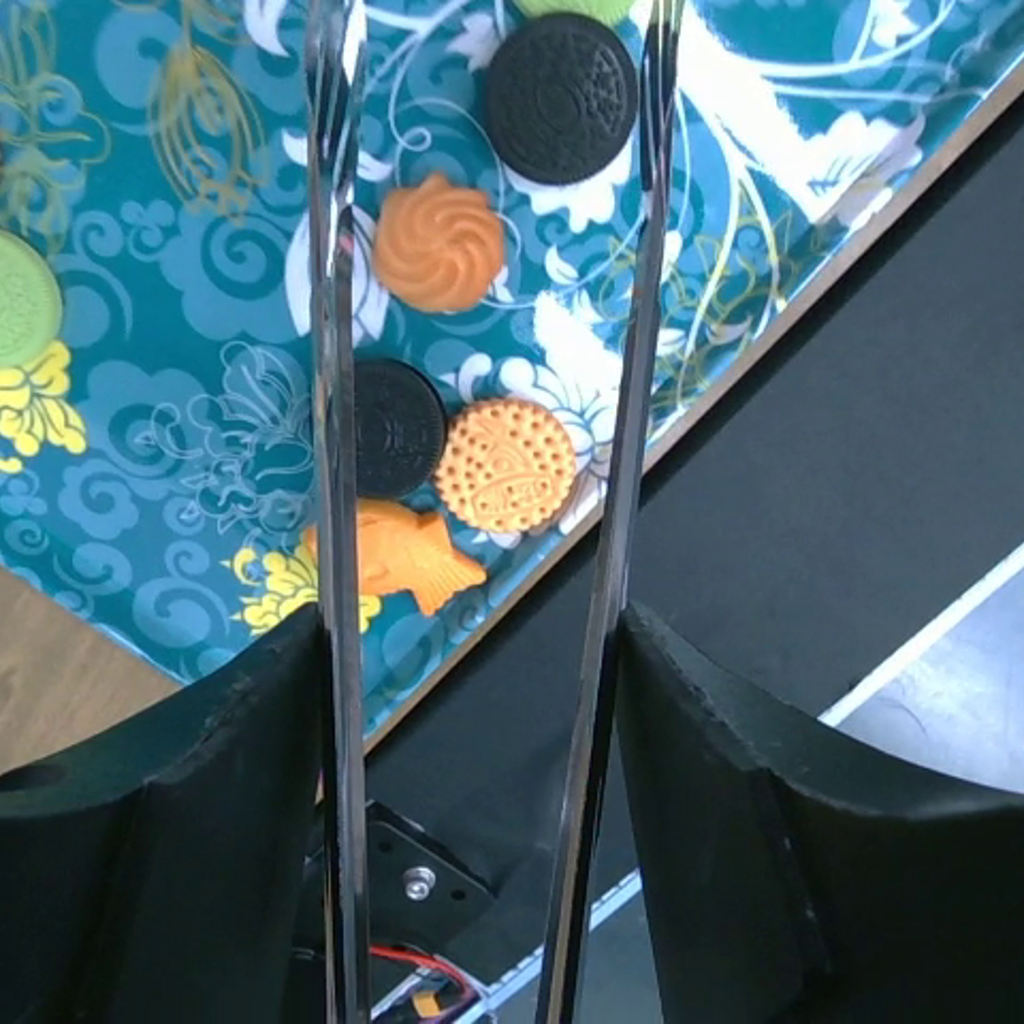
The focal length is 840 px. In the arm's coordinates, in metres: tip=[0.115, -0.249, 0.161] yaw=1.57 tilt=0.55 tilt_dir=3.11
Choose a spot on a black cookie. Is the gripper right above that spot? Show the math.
Black cookie: pixel (562, 101)
Where the gripper would land: (467, 437)
Gap right in the image ≈ 0.029 m
Gap up in the image ≈ 0.101 m
Image right, in the arm's axes = (cos(yaw), sin(yaw)) = (cos(1.57), sin(1.57)) = (0.001, 1.000)
Image up, in the arm's axes = (-sin(yaw), cos(yaw)) = (-1.000, 0.001)
Move = gap right * image right + gap up * image up = 0.029 * (0.001, 1.000) + 0.101 * (-1.000, 0.001) = (-0.101, 0.029) m
New position = tip + move = (0.115, -0.249) + (-0.101, 0.029) = (0.014, -0.220) m
Length of the move = sqrt((-0.101)^2 + 0.029^2) = 0.105 m
Lined up (within 0.02 m)? 0.105 >= 0.02, so no
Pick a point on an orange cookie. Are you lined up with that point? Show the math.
Orange cookie: pixel (508, 464)
Where the gripper would land: (467, 437)
Gap right in the image ≈ 0.015 m
Gap up in the image ≈ -0.010 m
Image right, in the arm's axes = (cos(yaw), sin(yaw)) = (cos(1.57), sin(1.57)) = (0.001, 1.000)
Image up, in the arm's axes = (-sin(yaw), cos(yaw)) = (-1.000, 0.001)
Move = gap right * image right + gap up * image up = 0.015 * (0.001, 1.000) + (-0.010) * (-1.000, 0.001) = (0.010, 0.015) m
New position = tip + move = (0.115, -0.249) + (0.010, 0.015) = (0.125, -0.234) m
Length of the move = sqrt(0.010^2 + 0.015^2) = 0.018 m
Lined up (within 0.02 m)? 0.018 < 0.02, so yes
